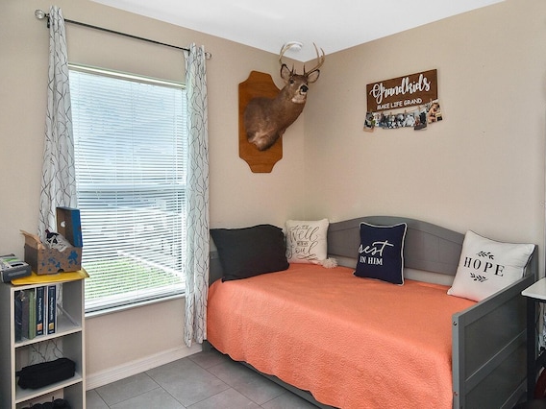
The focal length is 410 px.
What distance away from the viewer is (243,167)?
3481 mm

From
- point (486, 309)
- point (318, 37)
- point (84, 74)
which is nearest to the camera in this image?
point (486, 309)

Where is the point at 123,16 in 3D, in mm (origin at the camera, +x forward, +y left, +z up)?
(2741, 999, 1256)

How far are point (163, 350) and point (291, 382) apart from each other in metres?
1.10

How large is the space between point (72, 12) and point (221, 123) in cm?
126

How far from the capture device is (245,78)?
3.47 metres

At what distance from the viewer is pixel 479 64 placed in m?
2.75

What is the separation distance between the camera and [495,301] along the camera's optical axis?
6.54 feet

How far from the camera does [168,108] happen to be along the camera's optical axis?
118 inches

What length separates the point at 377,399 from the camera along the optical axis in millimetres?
1975

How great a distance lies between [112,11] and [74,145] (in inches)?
36.8

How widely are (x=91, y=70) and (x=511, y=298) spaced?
9.19 ft

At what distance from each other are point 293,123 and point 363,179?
0.89 m

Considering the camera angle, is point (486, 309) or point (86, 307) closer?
point (486, 309)

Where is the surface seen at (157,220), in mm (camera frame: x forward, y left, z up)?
(2959, 836, -114)

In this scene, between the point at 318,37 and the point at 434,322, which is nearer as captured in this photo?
the point at 434,322

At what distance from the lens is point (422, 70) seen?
3037mm

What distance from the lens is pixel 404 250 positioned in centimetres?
307

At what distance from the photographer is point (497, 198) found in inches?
106

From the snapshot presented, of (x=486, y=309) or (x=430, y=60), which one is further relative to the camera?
(x=430, y=60)

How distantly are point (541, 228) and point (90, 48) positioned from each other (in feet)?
9.89

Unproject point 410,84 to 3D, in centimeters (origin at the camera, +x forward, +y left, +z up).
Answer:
(309, -104, 91)

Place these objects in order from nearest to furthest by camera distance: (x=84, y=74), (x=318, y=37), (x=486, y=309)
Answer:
(x=486, y=309), (x=84, y=74), (x=318, y=37)
